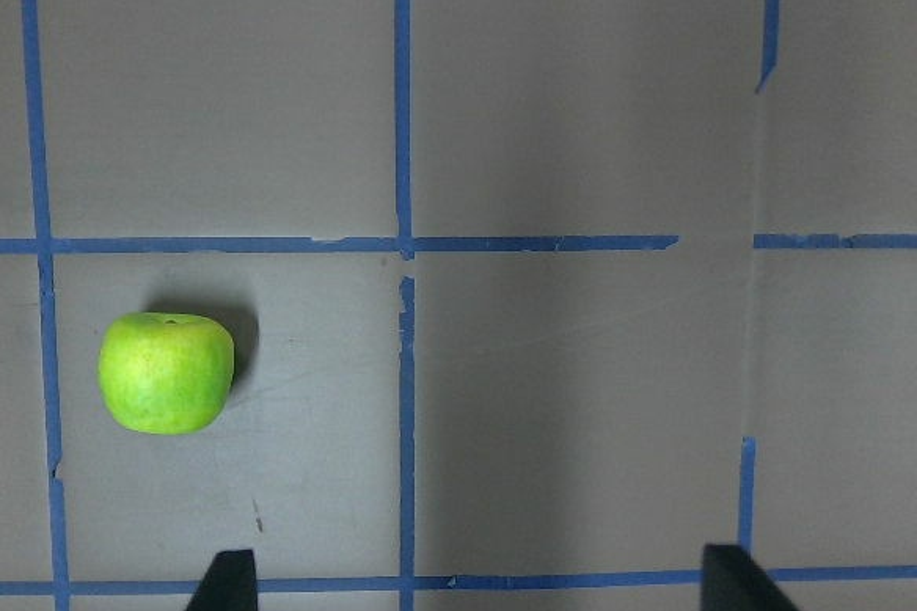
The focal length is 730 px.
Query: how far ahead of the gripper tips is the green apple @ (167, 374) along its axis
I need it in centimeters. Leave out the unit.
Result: 26.2
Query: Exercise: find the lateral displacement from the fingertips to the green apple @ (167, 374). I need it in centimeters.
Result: 16.1 left
